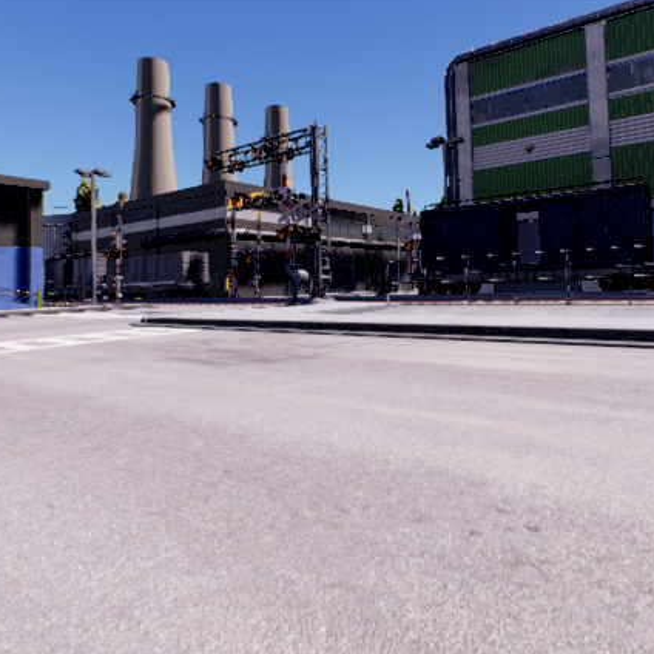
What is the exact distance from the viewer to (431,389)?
5.61 meters

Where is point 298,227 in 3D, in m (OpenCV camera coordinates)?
(-1.30, -4.92, 23.61)

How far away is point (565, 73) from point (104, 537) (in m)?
31.1

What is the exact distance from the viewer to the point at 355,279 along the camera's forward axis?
60732mm

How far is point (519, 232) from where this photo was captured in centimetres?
2838

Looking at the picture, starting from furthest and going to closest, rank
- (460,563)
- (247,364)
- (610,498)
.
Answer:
(247,364), (610,498), (460,563)

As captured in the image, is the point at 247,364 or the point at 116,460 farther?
the point at 247,364

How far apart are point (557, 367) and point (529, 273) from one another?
18.4 m

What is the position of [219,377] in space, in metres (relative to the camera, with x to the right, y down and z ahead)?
(-1.43, 0.62, 7.09)

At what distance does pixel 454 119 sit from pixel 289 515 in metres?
32.9

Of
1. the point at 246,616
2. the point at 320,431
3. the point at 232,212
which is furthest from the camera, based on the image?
the point at 232,212

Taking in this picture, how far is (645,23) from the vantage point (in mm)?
22502

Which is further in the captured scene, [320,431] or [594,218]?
[594,218]

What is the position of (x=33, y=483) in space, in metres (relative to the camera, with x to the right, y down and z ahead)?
(-1.85, 0.96, 3.53)

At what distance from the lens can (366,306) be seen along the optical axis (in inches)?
833

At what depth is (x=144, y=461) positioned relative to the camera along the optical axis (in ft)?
12.5

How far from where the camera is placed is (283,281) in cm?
5153

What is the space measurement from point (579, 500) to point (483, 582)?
3.18 feet

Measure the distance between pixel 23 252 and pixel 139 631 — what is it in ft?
161

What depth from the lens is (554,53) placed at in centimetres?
2556

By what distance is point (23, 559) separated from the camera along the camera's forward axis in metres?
2.57

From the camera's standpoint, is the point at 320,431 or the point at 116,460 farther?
the point at 320,431

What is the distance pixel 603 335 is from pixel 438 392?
16.1 ft
